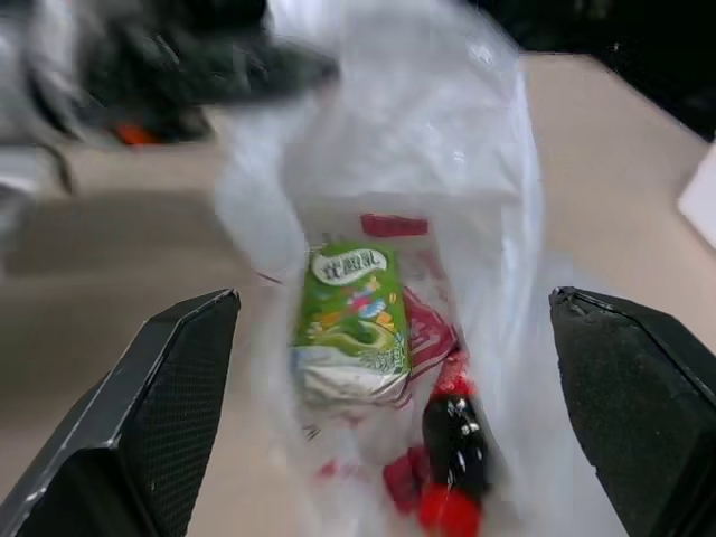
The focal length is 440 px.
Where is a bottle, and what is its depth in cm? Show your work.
Pixel: (449, 511)
Edge pixels: (425, 443), (486, 445)
Size in pixels = sqrt((486 - 425)^2 + (445 - 443)^2) = 61 px
Physical size: about 2.8 cm
Depth = focal length * physical size / size in pixels = 440 * 2.8 / 61 = 20.2 cm
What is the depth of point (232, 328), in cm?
9.7
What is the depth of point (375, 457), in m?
0.232
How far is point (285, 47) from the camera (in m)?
0.164
